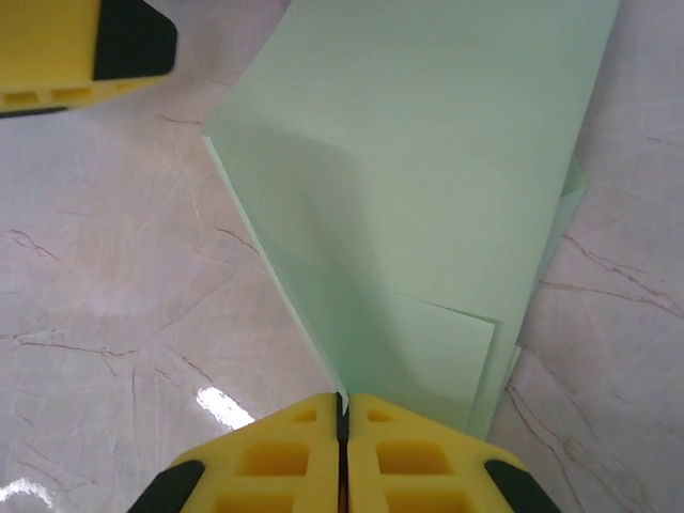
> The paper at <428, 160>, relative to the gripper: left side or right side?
Right.
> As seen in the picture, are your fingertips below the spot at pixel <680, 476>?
No.
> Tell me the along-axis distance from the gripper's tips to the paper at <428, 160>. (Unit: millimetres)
37 millimetres.
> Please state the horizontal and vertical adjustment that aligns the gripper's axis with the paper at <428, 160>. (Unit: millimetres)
Right by 21 millimetres; up by 48 millimetres.
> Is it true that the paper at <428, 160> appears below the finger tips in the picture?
No.
